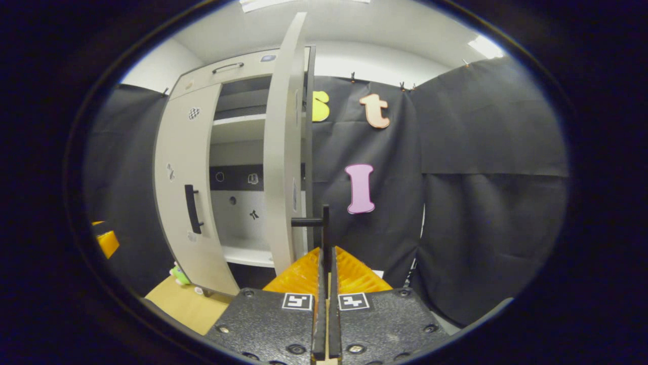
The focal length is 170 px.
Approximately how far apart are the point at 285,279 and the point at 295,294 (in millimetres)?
25

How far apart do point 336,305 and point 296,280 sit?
0.113 feet

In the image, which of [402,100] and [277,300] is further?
[402,100]

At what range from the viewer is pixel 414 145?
791 mm

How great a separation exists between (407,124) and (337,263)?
38.48 inches

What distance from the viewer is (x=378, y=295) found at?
63mm

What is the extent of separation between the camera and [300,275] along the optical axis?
0.310 ft

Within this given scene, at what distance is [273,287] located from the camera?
8.1 centimetres

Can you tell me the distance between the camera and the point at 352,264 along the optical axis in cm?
10.7

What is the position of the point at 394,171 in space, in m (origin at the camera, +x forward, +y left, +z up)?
(0.781, -0.376, 0.155)

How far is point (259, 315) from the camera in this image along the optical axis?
50 mm

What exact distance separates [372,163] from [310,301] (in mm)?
731

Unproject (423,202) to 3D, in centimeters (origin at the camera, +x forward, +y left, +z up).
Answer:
(83.8, -60.5, -2.7)

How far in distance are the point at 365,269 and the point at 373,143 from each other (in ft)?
2.45

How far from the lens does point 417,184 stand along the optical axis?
82.1 cm

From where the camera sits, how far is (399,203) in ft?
2.61

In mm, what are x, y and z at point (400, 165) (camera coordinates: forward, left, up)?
(782, -416, 197)

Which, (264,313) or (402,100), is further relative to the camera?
(402,100)

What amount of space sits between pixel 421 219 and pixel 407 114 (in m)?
0.71

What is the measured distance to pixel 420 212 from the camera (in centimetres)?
84.1

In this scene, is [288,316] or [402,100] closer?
[288,316]
